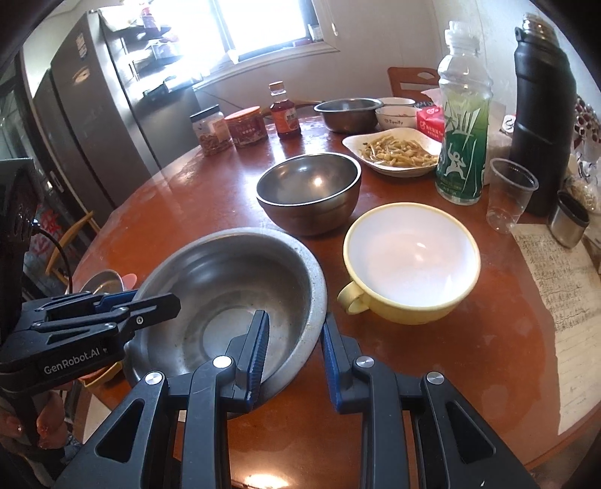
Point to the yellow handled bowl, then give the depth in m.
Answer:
[411, 260], 0.201 m

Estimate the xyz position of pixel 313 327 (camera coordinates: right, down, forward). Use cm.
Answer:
(0.8, 3.4, 10.8)

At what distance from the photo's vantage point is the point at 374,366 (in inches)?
2.95

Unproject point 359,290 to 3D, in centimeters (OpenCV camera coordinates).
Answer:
(4.3, 2.3, 15.5)

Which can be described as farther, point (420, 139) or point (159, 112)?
point (159, 112)

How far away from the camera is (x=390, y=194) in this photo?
0.29 m

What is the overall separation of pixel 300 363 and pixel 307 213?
142 mm

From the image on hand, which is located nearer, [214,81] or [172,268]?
[172,268]

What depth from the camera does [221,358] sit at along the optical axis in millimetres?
80

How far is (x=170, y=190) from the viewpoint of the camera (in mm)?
500

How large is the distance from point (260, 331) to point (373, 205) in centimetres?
23.3

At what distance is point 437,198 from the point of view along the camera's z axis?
26.0cm

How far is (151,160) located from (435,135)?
1125 mm

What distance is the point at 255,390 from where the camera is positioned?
0.247 feet

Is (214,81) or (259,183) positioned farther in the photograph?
(214,81)

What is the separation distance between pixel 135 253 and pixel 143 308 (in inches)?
11.65

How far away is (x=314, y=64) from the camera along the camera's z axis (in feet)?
3.19

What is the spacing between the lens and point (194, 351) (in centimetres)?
15.5
